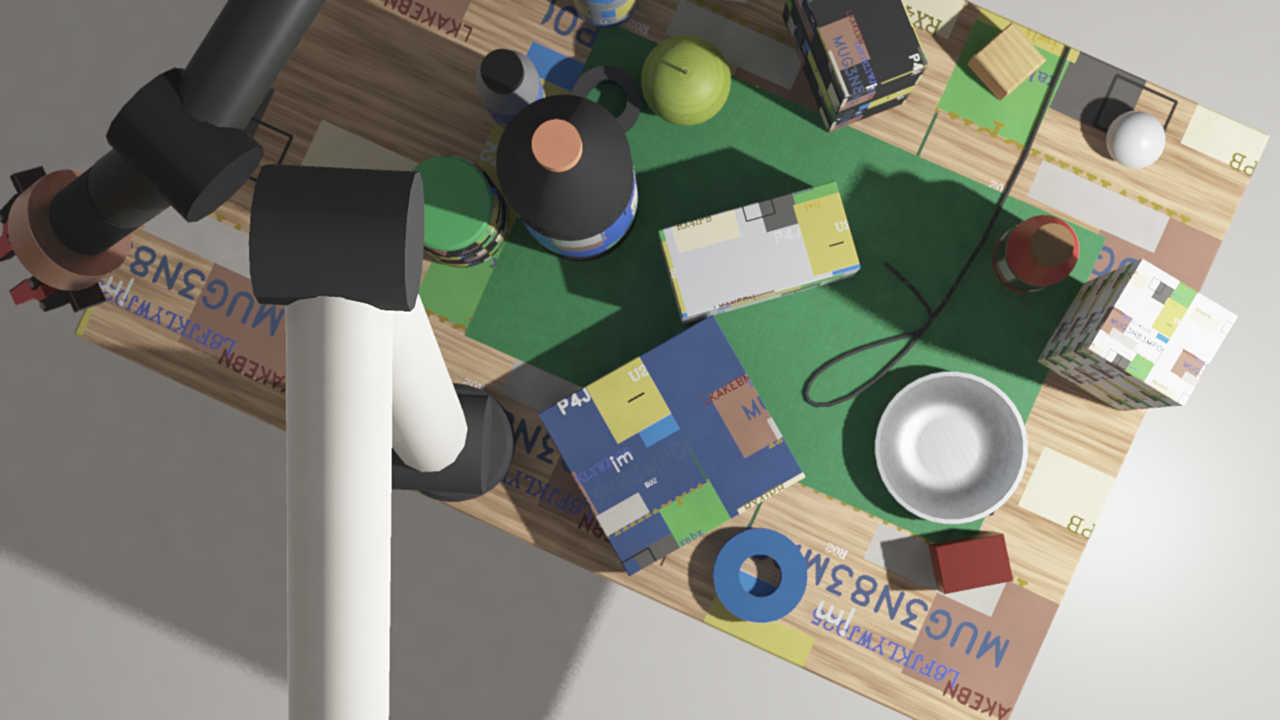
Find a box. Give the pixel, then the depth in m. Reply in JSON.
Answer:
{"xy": [671, 445], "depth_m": 1.525}

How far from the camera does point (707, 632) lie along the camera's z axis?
2.191m

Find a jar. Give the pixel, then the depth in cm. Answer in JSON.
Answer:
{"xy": [461, 212], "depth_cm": 146.7}

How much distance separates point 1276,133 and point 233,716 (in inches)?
49.58

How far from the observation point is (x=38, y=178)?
4.207 ft

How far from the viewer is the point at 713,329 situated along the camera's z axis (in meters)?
1.528

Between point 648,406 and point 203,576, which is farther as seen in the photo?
point 203,576

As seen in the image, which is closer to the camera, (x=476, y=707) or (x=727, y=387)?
(x=727, y=387)

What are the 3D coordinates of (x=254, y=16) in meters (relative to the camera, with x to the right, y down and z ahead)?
(-0.213, -0.190, 1.151)

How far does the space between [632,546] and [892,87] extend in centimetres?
37.9

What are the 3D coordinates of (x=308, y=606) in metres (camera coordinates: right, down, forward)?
(-0.165, 0.123, 1.038)

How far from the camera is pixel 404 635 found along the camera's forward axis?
2197 millimetres

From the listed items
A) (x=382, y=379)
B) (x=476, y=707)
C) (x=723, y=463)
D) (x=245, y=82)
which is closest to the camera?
(x=382, y=379)

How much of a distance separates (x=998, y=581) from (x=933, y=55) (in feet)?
1.312

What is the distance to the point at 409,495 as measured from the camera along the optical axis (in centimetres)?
220.3

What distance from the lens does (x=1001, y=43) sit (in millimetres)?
1547

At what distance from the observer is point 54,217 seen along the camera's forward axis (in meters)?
1.241

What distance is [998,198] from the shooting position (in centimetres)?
158.0

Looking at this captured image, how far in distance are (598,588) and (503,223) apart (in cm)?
74.2
